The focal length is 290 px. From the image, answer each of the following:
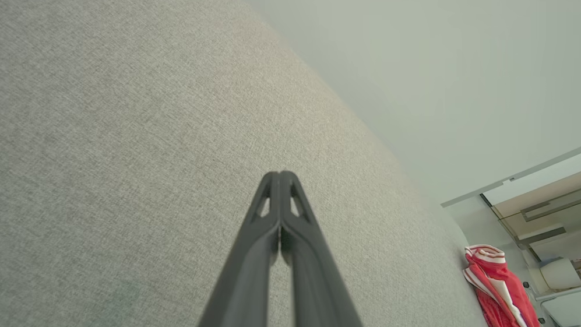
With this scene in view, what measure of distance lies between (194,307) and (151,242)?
0.047m

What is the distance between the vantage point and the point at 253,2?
69.0 cm

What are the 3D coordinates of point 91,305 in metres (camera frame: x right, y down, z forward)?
(-0.100, 0.072, 0.134)

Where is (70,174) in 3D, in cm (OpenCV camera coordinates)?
(-11.8, 0.6, 14.3)

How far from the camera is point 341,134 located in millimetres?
384

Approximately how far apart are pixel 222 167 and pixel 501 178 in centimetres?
95.1

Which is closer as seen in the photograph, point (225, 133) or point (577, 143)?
point (225, 133)

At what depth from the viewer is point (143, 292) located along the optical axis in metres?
0.151

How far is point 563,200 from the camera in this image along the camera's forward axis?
106.08 inches

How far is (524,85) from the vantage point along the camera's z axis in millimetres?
688

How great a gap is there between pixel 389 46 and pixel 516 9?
252 millimetres

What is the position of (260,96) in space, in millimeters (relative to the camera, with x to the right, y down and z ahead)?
(-30, -66, 281)

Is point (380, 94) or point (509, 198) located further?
point (509, 198)

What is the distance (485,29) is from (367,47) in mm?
247

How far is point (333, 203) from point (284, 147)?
0.075m

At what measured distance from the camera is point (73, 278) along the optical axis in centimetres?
13.2

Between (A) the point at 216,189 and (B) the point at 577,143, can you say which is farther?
(B) the point at 577,143

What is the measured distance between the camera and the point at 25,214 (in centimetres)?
12.6

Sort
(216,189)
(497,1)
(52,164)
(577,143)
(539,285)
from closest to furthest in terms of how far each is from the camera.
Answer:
(52,164)
(216,189)
(497,1)
(577,143)
(539,285)

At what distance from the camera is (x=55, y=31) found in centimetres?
16.5

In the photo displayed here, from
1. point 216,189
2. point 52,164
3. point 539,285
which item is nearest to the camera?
point 52,164

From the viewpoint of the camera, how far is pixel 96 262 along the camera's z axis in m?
0.140

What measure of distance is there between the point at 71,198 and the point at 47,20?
0.118 m
